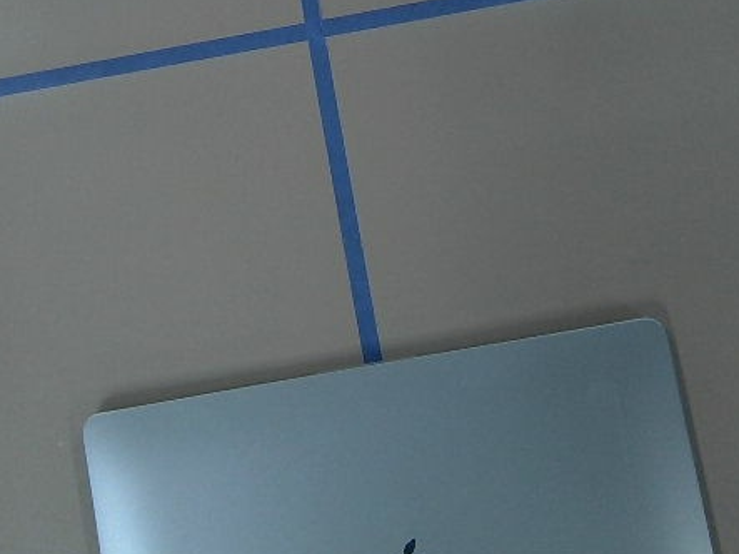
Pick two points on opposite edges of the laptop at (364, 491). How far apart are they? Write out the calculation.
Actual size ≈ 30.7 cm
Edges: (98, 534), (689, 439)
Apparent size = √((689 - 98)² + (534 - 439)²) = 599 px
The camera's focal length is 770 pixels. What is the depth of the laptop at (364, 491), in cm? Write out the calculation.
Distance = focal length · actual size / apparent size = 770 · 30.7 / 599 = 39.5 cm
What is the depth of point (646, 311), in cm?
40.2
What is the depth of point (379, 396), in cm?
40.1
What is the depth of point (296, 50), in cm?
42.4
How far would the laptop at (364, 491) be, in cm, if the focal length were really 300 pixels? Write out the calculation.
Distance = focal length · actual size / apparent size = 300 · 30.7 / 599 = 15.4 cm
